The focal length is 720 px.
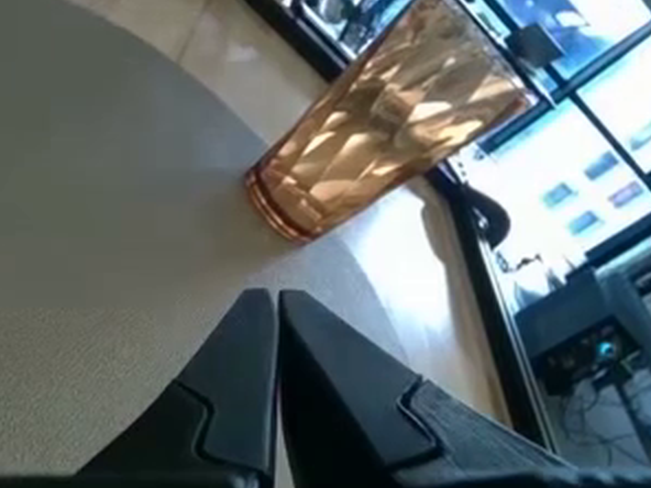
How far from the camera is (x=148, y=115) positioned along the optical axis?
403 millimetres

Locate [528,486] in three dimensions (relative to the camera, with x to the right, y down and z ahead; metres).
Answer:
(0.012, 0.014, 0.045)

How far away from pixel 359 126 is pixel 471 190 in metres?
0.44

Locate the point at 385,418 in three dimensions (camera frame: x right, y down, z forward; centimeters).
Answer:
(0.5, 1.6, 7.0)

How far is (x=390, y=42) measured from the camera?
1.302 feet

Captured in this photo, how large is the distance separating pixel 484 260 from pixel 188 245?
435 millimetres

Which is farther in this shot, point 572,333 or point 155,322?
point 572,333

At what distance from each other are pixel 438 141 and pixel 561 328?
11.185 ft

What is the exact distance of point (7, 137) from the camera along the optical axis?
0.958 feet

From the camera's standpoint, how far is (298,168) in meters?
0.43

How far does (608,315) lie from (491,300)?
306.8 cm

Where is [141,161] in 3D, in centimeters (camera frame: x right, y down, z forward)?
(-9.7, -4.4, 36.7)

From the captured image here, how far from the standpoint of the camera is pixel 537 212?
4.56 meters

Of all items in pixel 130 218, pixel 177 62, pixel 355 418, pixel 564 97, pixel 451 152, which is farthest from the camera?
pixel 564 97

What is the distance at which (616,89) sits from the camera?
4.27 meters

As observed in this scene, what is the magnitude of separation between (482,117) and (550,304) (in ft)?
11.60

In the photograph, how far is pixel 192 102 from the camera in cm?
46.2

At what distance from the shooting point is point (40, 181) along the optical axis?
29.3cm

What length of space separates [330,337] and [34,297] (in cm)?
19.6

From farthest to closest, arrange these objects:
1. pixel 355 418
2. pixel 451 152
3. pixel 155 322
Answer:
pixel 451 152 > pixel 155 322 > pixel 355 418

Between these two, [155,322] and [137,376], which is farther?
[155,322]

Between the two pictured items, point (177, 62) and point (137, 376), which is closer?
point (137, 376)

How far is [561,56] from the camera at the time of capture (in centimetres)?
425.5
